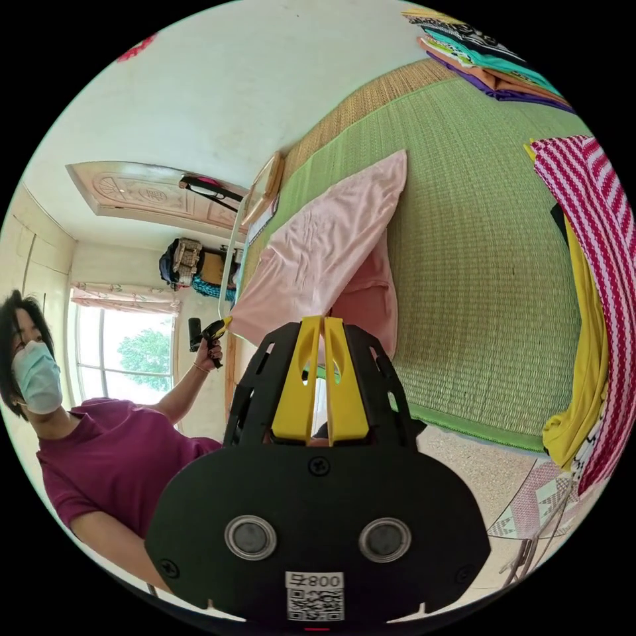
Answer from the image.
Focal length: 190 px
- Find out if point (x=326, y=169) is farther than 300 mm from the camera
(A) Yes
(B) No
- (A)
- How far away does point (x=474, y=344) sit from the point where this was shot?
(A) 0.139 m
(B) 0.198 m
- (B)
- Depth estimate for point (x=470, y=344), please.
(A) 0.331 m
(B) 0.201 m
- (B)
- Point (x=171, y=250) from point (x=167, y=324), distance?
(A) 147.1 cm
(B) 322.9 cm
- (A)
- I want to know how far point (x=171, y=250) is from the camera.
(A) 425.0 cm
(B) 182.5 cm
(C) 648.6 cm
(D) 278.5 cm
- (B)
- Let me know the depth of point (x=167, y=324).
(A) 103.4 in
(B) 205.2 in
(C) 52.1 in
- (A)
